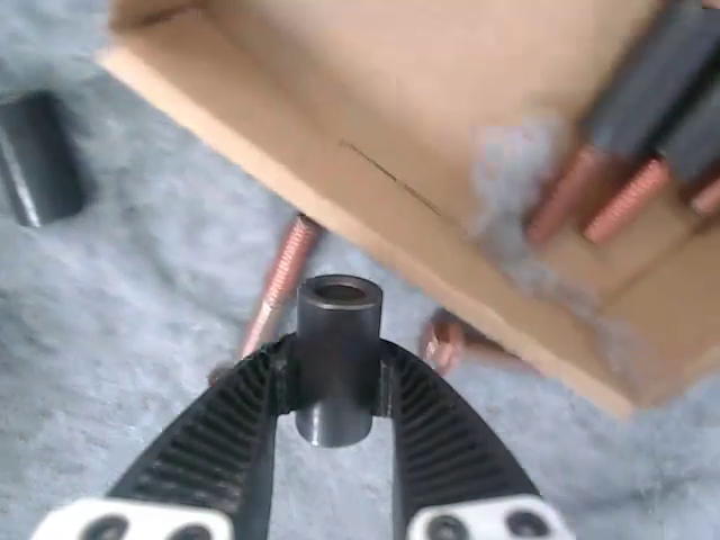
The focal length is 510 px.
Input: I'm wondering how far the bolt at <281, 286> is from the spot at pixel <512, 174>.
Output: 78 mm
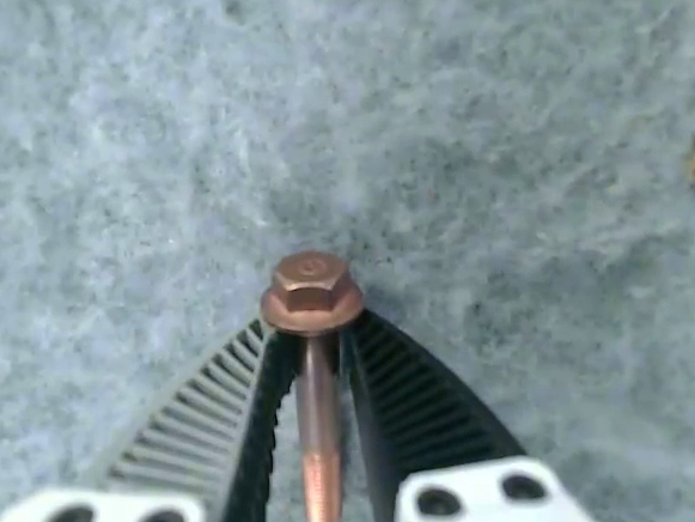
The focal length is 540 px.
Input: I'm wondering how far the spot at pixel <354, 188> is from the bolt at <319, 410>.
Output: 51 mm
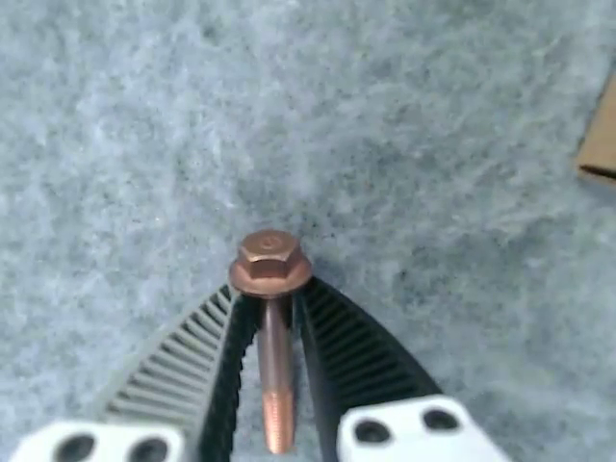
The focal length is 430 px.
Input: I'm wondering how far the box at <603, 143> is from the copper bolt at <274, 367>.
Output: 107 mm
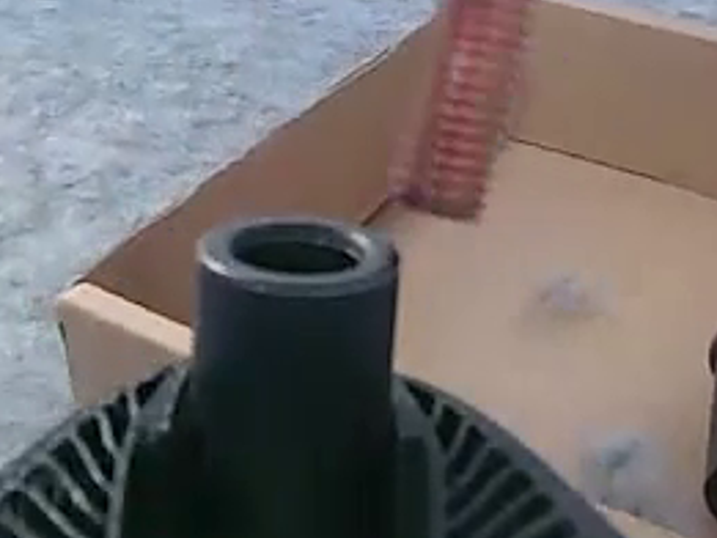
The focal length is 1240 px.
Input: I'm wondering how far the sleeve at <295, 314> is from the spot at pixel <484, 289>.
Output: 157 mm
